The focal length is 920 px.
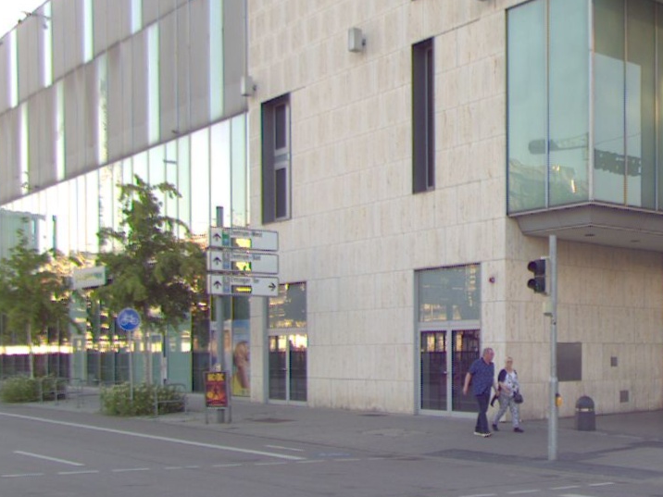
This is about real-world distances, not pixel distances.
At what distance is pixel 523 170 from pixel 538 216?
1.02 m

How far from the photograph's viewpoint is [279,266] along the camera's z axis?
94.1ft

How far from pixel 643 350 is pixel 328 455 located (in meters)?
11.3

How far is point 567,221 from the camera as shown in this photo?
1969 cm

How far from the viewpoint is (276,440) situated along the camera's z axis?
18706 mm

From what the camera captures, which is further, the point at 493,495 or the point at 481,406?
the point at 481,406

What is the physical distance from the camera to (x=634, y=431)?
1713 centimetres

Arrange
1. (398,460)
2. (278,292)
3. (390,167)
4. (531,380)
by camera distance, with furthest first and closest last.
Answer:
(278,292) → (390,167) → (531,380) → (398,460)

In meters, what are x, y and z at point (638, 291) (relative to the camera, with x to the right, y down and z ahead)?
(7.93, 1.02, 23.02)

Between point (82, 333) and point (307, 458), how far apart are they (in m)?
29.7

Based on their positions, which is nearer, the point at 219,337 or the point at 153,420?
the point at 153,420

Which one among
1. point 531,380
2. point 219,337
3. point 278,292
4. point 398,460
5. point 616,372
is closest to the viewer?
point 398,460

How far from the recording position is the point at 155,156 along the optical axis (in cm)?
3700

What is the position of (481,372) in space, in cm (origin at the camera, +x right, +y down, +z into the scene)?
(296, 234, 1792)

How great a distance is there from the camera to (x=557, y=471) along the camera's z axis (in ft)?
41.4

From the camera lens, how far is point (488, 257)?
2096 cm

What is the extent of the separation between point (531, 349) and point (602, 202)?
3832mm

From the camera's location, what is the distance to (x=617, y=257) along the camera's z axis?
2263cm

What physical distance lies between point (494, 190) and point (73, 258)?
20.4 m

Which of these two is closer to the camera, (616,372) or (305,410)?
(616,372)

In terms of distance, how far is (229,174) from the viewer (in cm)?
3181

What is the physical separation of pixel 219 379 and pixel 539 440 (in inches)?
683

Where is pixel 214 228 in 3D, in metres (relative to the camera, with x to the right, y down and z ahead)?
(-2.74, -0.44, 23.53)
